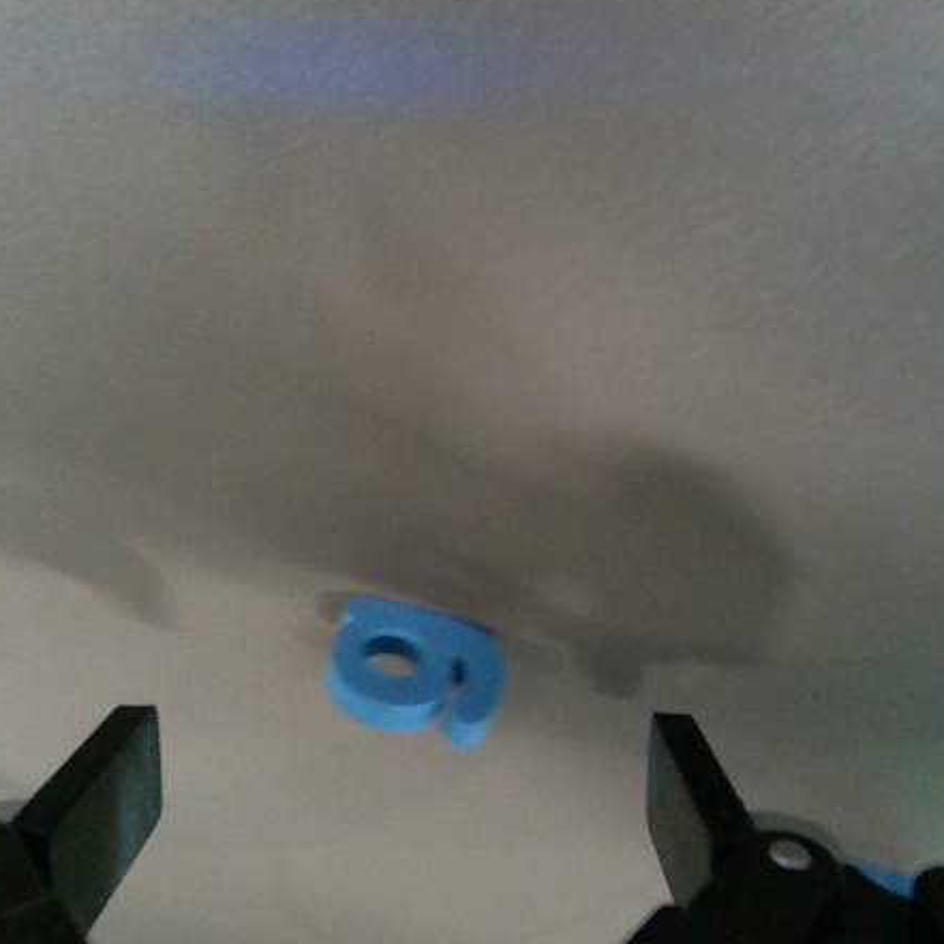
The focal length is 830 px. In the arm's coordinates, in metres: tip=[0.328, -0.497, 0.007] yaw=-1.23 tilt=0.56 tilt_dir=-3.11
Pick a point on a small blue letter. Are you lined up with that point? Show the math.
Small blue letter: at (454, 656)
Going straight down, the gripper lands at: (424, 684)
Error right in the picture: about 0.008 m
Error up in the picture: about 0.020 m
Picture right, in the arm's axes = (cos(yaw), sin(yaw)) = (cos(-1.23), sin(-1.23)) = (0.334, -0.942)
Picture up, in the arm's axes = (-sin(yaw), cos(yaw)) = (0.942, 0.334)
Move = error right * picture right + error up * picture up = 0.008 * (0.334, -0.942) + 0.020 * (0.942, 0.334) = (0.022, -0.001) m
Target = tip + move = (0.328, -0.497) + (0.022, -0.001) = (0.350, -0.498) m
Length of the move = sqrt(0.022^2 + (-0.001)^2) = 0.022 m
Lined up (within 0.02 m)? 0.022 >= 0.02, so no
